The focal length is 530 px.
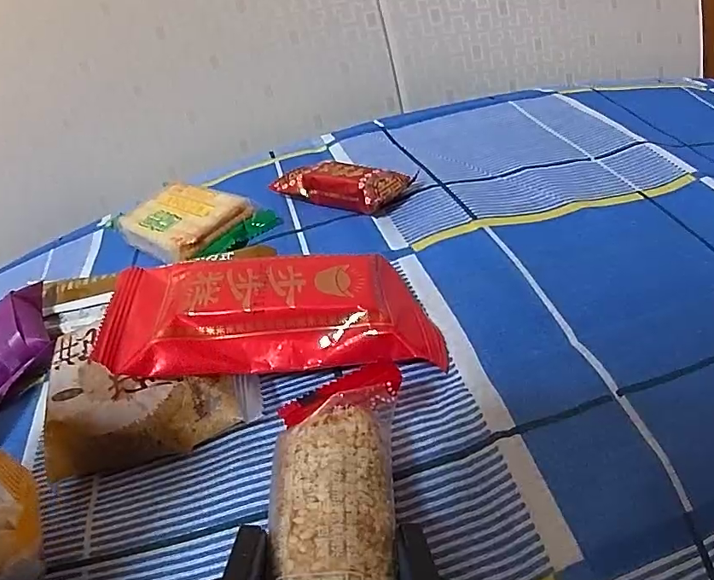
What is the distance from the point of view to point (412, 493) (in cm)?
13.1

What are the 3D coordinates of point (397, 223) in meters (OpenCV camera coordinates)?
(0.019, -0.032, 0.246)

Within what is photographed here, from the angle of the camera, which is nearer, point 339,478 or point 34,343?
point 339,478

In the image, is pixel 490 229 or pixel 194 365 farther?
pixel 490 229

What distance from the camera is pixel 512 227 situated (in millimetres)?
225

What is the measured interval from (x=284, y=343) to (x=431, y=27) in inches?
13.18

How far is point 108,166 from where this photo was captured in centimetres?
38.0

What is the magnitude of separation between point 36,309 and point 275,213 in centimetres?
13.6

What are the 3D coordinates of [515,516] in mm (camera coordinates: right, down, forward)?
(41, 56, 119)

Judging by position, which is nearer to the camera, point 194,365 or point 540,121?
point 194,365

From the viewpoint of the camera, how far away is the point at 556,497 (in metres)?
0.120

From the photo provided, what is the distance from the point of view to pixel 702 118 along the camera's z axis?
30.6 cm

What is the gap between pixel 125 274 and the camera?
0.629ft

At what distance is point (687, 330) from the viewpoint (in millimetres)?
156

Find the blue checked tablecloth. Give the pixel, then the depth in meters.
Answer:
[713, 337], 0.151 meters

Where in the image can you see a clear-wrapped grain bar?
(334,575)

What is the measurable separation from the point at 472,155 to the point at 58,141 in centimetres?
30.7

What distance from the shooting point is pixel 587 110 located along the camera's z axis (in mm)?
327

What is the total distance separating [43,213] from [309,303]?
0.331 meters

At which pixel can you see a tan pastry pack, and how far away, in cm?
(133, 413), 15.6 cm
